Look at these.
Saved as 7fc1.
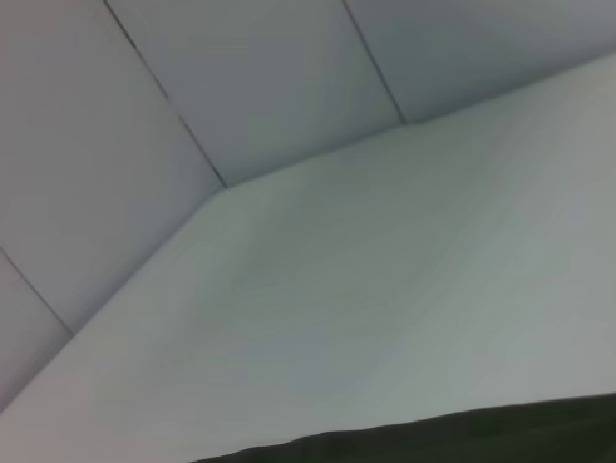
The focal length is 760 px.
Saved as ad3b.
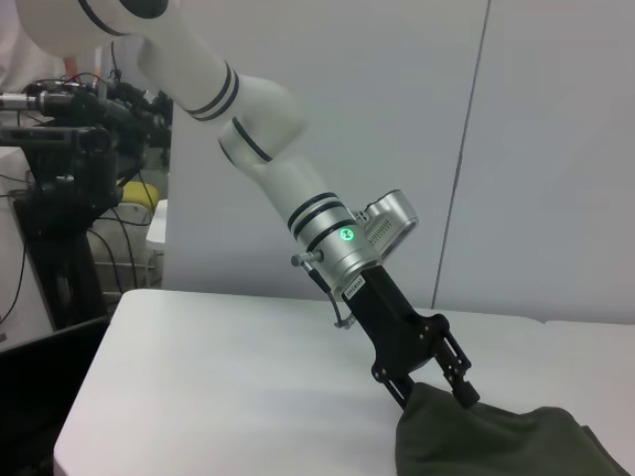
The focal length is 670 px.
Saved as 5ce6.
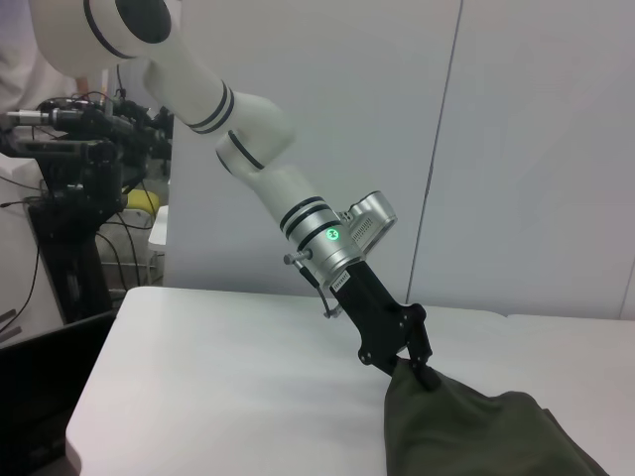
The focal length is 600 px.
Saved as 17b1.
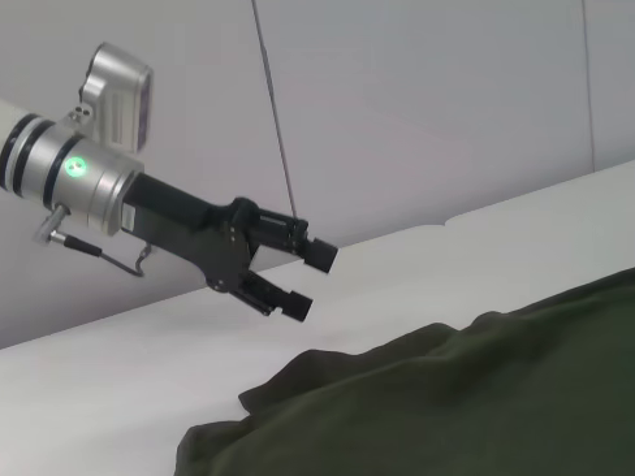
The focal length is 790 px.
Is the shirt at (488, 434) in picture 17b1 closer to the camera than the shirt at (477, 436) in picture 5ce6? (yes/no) Yes
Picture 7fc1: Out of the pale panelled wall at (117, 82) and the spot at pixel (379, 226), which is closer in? spot at pixel (379, 226)
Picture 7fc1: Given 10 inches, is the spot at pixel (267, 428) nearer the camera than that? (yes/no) No
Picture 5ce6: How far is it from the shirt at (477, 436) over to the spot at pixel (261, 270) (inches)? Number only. 18.8
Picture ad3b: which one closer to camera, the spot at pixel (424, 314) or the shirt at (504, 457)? shirt at (504, 457)
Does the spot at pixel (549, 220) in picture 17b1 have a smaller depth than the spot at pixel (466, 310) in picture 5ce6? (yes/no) Yes
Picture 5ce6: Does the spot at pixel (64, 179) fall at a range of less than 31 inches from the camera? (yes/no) No
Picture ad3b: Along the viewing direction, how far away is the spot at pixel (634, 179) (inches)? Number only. 38.1
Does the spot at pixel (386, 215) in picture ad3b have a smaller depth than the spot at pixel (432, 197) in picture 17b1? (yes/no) Yes
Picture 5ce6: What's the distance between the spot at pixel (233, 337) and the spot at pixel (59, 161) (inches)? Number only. 41.6
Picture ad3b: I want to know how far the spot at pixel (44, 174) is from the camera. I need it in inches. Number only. 65.6
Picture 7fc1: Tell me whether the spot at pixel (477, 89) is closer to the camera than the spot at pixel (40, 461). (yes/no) No
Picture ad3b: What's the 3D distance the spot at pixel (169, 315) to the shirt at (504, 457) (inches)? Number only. 17.5
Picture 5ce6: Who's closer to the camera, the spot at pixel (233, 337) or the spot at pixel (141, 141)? spot at pixel (233, 337)
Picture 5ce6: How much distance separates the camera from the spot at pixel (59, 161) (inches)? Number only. 62.9
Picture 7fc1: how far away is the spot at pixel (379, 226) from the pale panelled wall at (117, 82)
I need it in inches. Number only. 21.9
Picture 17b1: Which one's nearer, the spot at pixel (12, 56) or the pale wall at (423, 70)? spot at pixel (12, 56)
